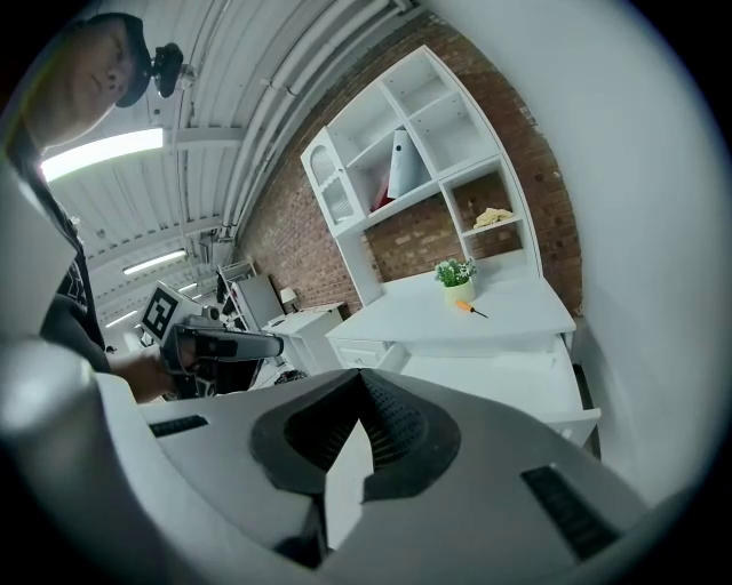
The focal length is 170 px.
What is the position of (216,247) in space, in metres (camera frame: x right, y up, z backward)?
(-3.183, 0.857, -3.079)

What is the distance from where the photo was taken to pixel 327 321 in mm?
1598

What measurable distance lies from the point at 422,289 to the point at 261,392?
1.05m

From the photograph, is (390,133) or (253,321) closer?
(390,133)

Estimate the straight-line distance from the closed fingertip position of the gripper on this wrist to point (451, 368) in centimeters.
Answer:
56.2

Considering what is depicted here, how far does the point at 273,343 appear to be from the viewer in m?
0.19

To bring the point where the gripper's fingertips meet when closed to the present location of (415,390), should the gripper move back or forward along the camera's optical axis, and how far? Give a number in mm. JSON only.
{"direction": "back", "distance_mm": 30}

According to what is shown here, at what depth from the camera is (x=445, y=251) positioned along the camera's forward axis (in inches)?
40.07

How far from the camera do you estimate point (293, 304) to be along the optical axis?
7.635ft

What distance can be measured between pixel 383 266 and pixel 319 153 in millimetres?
925

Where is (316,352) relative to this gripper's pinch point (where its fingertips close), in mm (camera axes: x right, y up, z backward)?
(-397, -531, -1333)

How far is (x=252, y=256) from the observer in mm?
2953

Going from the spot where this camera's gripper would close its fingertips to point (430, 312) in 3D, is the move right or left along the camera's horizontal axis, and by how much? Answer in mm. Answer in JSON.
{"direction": "right", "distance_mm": 299}

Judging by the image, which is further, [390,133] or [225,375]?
[390,133]

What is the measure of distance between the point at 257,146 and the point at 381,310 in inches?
76.50

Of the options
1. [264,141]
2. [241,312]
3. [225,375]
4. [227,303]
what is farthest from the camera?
[227,303]

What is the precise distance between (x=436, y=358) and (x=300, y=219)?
181.4 centimetres

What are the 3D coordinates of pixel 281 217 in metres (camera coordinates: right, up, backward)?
(-0.993, 0.855, -1.948)

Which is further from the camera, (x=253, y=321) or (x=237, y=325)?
(x=237, y=325)

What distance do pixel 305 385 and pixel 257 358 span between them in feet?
0.47

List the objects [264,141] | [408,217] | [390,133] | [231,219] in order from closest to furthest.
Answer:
[390,133], [408,217], [264,141], [231,219]

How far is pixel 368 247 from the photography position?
4.452 feet

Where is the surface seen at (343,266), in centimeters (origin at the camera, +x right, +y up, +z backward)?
(-17.5, 18.9, -163.5)

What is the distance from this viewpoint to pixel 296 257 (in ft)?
6.70

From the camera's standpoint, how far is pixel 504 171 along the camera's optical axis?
49.0cm

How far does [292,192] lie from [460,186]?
1646mm

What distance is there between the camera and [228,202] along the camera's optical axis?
1862mm
